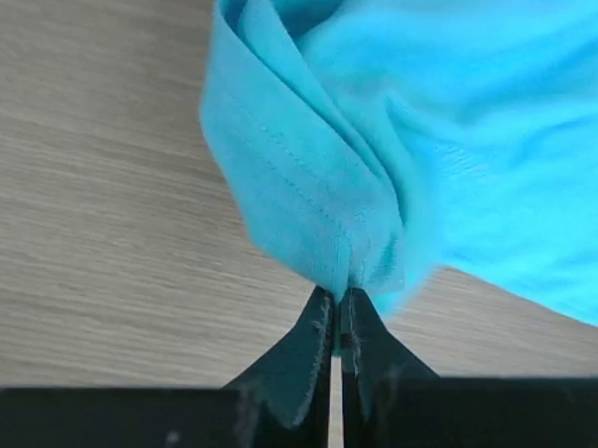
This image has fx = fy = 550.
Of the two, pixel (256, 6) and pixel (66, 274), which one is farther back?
pixel (66, 274)

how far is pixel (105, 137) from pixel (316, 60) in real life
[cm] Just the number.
8.1

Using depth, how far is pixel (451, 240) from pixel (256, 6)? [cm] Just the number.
11.2

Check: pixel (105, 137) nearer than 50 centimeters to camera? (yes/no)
yes

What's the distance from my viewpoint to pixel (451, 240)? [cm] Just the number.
21.2

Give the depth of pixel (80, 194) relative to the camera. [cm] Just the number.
20.9

